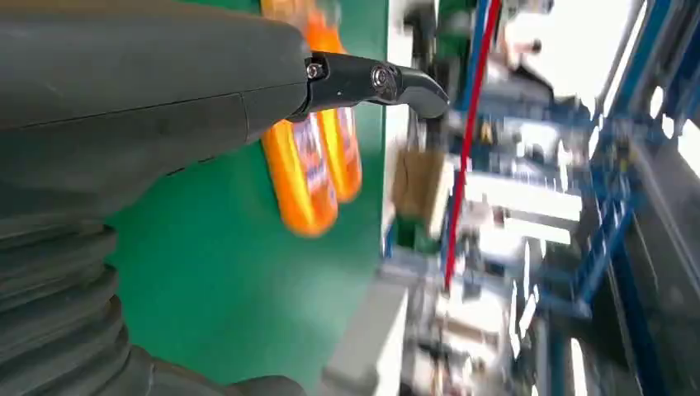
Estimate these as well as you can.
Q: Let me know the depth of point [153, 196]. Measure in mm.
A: 331mm.
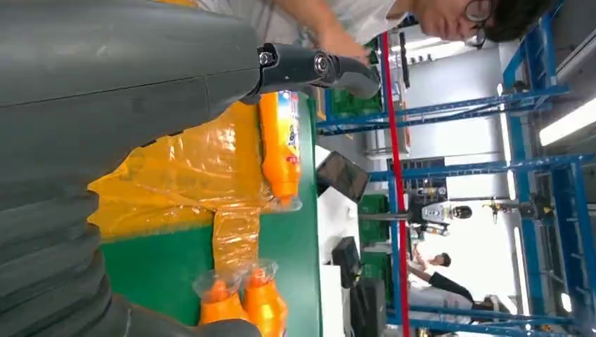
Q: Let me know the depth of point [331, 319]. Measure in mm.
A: 883mm.
